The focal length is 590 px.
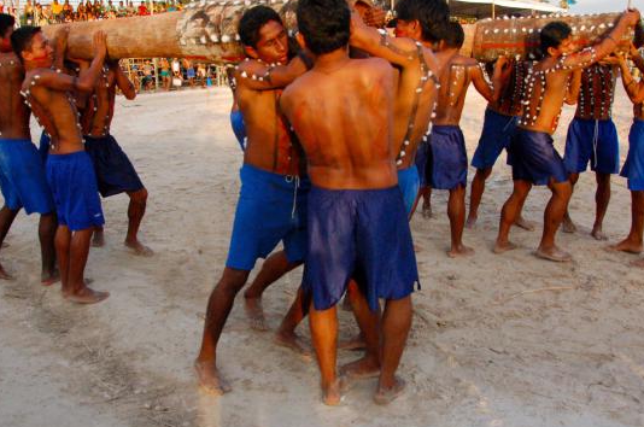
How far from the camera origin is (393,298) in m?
2.90

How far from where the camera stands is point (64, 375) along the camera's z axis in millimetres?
3357

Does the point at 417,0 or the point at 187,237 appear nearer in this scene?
the point at 417,0

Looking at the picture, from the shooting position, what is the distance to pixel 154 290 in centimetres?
448

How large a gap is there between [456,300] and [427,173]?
1.47 meters

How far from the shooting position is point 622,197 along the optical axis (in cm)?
715

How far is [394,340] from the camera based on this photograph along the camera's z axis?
2964 mm

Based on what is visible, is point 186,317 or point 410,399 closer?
point 410,399

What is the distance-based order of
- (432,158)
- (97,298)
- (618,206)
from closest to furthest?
1. (97,298)
2. (432,158)
3. (618,206)

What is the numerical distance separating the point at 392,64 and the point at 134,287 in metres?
2.73

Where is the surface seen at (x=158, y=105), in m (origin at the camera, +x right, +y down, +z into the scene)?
(-4.52, -2.98, 16.21)

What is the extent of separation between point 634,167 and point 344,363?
3281 mm

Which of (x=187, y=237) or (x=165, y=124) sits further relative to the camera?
(x=165, y=124)

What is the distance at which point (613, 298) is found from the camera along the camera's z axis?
175 inches

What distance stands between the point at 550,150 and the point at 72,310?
4.05 meters

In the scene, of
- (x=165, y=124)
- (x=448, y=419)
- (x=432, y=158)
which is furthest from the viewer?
(x=165, y=124)

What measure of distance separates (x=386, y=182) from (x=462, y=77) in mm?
2764

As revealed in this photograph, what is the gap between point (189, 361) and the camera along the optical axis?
345 centimetres

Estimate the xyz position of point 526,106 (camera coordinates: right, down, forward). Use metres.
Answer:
(1.75, -0.92, 5.15)

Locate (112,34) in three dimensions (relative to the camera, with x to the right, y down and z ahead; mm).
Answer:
(-1448, -1239, 4053)

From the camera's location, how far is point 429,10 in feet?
12.0

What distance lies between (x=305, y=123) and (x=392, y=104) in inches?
16.0

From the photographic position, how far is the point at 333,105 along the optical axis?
261cm
